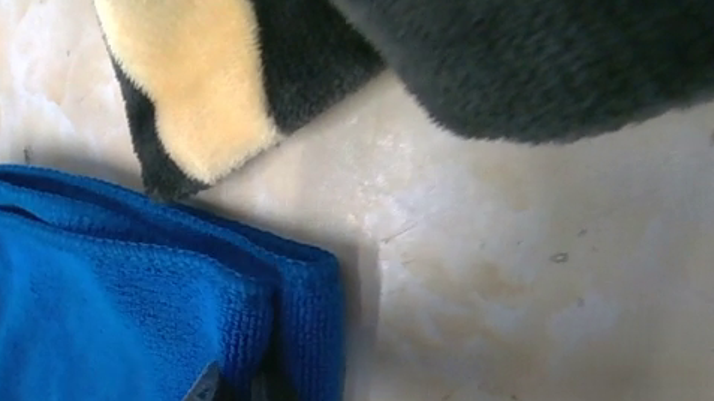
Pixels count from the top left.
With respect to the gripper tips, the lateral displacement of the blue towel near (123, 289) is 3 centimeters left.
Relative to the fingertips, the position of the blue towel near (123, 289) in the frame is higher.
